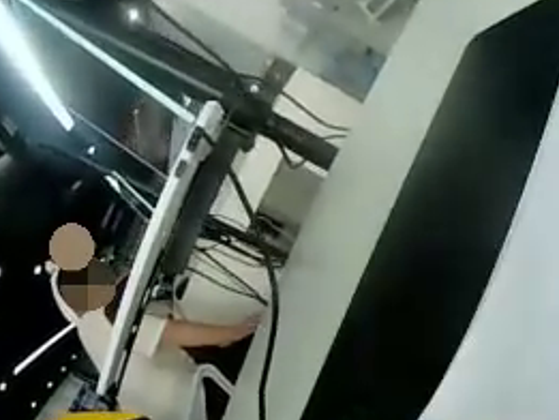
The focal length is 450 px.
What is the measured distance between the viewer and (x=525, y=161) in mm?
153

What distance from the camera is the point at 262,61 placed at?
4.21 meters

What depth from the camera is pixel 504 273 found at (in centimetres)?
13.4

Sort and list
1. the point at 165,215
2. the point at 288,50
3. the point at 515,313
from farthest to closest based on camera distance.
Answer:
the point at 288,50
the point at 165,215
the point at 515,313

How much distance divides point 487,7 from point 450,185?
16.8 cm

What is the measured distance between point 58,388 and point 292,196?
14.639 feet

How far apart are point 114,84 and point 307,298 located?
0.882 feet

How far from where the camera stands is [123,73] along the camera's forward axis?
1.205 ft

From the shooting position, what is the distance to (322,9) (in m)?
3.42

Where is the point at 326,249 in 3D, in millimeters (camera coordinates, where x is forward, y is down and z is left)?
(333, 29, -35)

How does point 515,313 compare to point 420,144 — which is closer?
point 515,313

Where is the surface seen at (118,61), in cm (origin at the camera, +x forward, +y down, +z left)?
(36.5, -12.9, 14.5)

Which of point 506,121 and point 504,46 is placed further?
point 504,46

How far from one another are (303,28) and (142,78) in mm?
3874

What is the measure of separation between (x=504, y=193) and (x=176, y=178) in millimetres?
275

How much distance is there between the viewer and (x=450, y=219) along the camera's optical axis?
0.612 ft

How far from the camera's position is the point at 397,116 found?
13.35 inches

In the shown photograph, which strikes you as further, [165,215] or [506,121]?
[165,215]

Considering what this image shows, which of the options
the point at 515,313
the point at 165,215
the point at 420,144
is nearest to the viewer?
the point at 515,313

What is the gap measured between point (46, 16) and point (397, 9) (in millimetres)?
2974

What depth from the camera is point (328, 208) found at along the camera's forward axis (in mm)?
383

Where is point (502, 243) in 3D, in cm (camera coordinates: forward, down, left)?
(14.4, 1.1, -7.7)

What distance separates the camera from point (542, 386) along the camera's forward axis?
9.5 cm
